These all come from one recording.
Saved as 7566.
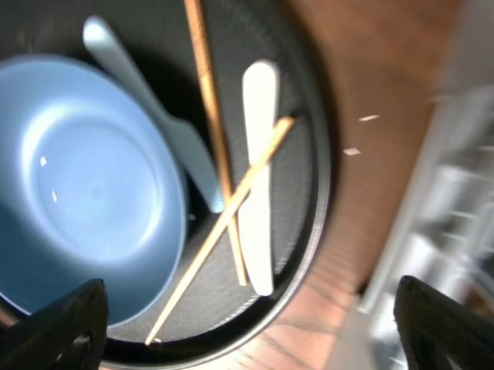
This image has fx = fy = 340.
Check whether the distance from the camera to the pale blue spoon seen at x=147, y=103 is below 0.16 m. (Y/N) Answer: N
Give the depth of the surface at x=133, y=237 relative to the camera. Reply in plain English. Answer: The camera sees the surface at x=133, y=237 at a depth of 0.282 m.
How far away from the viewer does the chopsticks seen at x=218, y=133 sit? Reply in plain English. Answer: In this image, the depth of the chopsticks seen at x=218, y=133 is roughly 0.240 m.
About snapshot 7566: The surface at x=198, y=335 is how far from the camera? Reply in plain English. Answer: The depth at the surface at x=198, y=335 is 0.288 m.
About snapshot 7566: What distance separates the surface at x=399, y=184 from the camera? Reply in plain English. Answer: In camera coordinates, the surface at x=399, y=184 has a depth of 0.224 m.
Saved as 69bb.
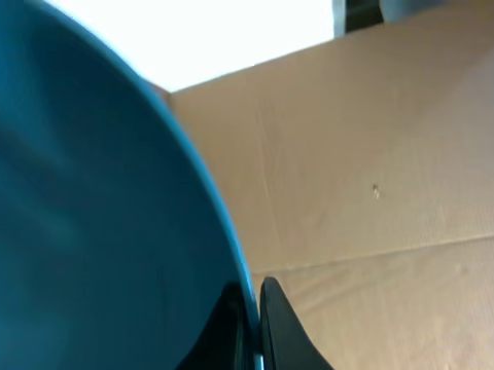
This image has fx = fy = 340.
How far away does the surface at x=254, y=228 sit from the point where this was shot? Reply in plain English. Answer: In this image, the depth of the surface at x=254, y=228 is roughly 0.668 m.
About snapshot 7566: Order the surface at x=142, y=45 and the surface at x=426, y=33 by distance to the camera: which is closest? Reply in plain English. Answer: Comparing the surface at x=142, y=45 with the surface at x=426, y=33, the nearer to the camera is the surface at x=426, y=33.
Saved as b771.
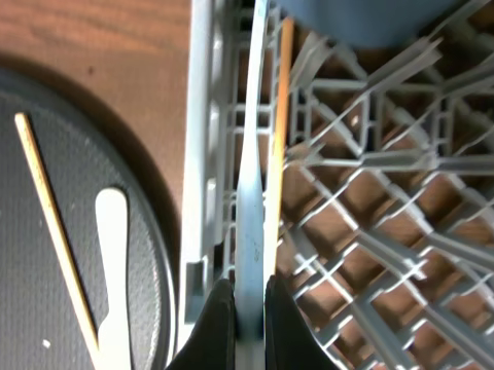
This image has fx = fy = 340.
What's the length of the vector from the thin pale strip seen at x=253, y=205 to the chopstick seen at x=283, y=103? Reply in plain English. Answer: The straight-line distance between the thin pale strip seen at x=253, y=205 and the chopstick seen at x=283, y=103 is 0.155 m.
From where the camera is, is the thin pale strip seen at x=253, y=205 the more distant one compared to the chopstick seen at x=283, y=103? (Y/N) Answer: N
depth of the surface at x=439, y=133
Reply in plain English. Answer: The distance between the camera and the surface at x=439, y=133 comes out to 0.231 m.
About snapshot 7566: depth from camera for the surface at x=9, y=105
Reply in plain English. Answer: Looking through the camera, the surface at x=9, y=105 is about 0.256 m away.
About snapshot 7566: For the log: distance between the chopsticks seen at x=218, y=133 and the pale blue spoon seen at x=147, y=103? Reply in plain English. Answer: The estimated distance from the pale blue spoon seen at x=147, y=103 to the chopsticks seen at x=218, y=133 is 0.058 m.
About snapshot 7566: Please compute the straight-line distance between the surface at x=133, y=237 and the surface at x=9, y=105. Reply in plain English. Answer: The distance of the surface at x=133, y=237 from the surface at x=9, y=105 is about 0.140 m.
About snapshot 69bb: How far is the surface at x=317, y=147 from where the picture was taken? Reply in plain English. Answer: The depth of the surface at x=317, y=147 is 0.632 m.
